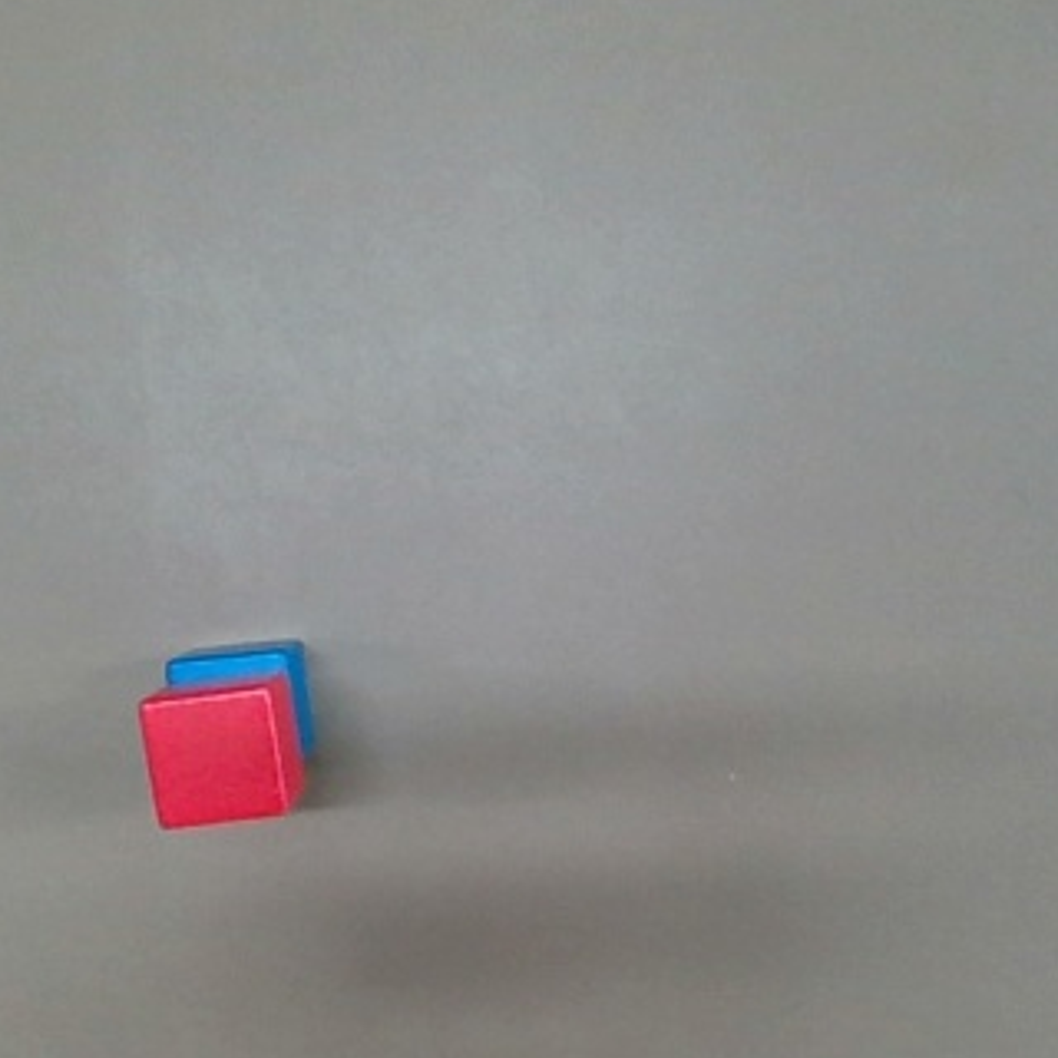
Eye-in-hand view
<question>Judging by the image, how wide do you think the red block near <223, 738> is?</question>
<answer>I'd put it at 55 mm.</answer>
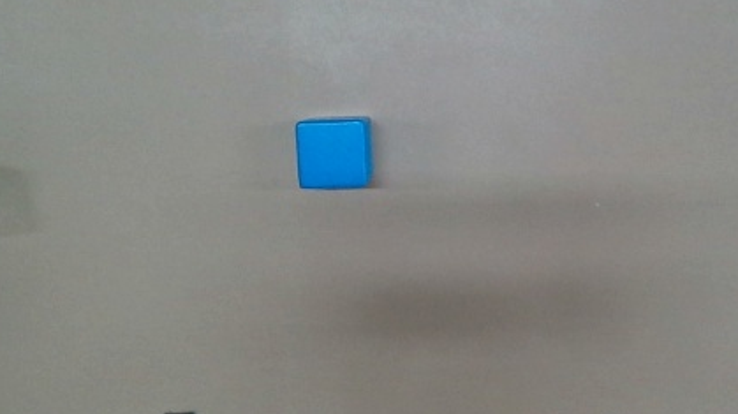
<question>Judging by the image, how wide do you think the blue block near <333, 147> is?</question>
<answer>I'd put it at 52 mm.</answer>
